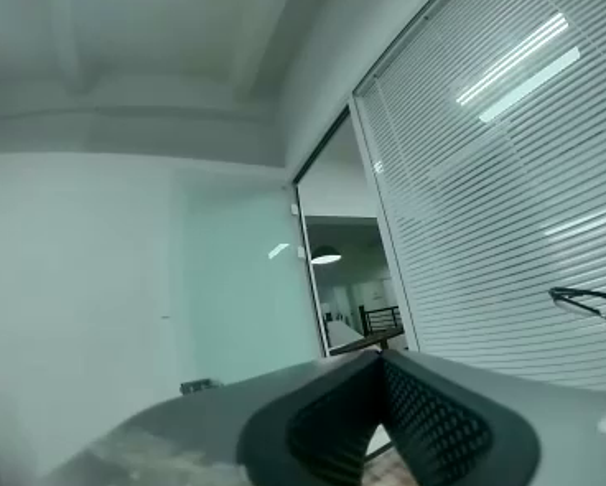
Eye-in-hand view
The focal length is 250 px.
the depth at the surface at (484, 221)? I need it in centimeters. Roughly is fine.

I'd say 61 centimeters.

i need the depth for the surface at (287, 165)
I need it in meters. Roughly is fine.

Close to 1.93 meters.

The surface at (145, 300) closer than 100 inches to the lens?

yes

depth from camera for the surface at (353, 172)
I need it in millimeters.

Somewhere near 2399 millimeters.

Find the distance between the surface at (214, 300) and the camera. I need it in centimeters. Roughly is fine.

Somewhere near 150 centimeters.

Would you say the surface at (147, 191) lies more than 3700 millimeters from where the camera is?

no

